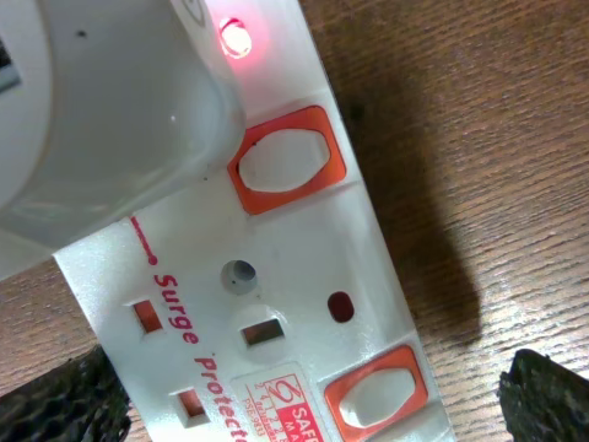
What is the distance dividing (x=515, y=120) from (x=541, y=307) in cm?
5.0

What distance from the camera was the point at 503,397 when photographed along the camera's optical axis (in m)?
0.10

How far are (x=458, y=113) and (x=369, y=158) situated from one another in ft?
0.08

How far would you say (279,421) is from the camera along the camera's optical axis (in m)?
0.09

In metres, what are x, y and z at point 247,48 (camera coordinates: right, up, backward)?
(-0.009, 0.034, -0.078)

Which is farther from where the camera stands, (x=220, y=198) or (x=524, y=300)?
(x=524, y=300)

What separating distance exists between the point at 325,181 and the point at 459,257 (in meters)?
0.04

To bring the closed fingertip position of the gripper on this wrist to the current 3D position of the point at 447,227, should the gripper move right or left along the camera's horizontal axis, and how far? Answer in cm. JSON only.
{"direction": "right", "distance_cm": 3.3}

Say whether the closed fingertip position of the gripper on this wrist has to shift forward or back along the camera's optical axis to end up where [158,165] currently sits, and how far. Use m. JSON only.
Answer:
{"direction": "back", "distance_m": 0.040}

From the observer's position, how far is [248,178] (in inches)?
3.14

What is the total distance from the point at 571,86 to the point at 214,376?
106 millimetres

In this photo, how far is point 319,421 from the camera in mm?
90

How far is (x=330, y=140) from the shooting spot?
81 millimetres

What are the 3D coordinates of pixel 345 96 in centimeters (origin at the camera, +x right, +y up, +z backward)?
(1.2, 3.0, -9.4)

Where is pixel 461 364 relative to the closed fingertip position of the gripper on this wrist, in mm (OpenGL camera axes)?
(40, -5, -13)

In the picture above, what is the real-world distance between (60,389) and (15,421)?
1.0cm

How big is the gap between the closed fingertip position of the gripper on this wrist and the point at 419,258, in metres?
0.04

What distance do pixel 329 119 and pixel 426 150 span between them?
0.03 metres

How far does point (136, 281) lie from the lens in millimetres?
87

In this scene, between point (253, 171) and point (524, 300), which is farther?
point (524, 300)

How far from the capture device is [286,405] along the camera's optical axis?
0.09 metres

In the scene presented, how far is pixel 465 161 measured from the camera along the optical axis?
0.312 ft

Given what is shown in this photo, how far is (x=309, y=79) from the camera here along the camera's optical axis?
0.08 meters

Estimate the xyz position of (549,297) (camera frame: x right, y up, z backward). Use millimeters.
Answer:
(68, -20, -101)

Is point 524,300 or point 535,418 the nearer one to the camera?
point 535,418
